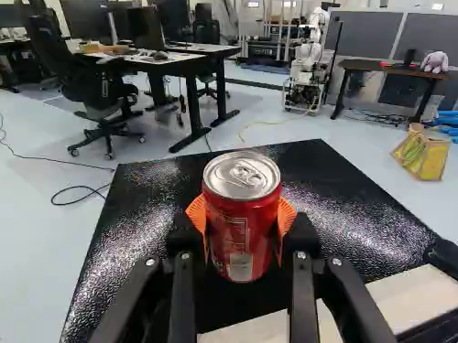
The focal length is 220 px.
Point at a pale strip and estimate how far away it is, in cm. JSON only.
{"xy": [426, 294], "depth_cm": 23.5}
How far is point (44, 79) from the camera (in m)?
4.304
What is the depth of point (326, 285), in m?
0.116
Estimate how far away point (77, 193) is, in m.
1.533
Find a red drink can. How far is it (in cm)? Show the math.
Pixel: (232, 232)
Edges: (207, 216), (276, 216)
Span in pixels = 276 − 207 = 69 px
Physical span ≈ 5.0 cm
Depth = focal length × physical span / span in pixels = 220 × 5.0 / 69 = 15.9 cm
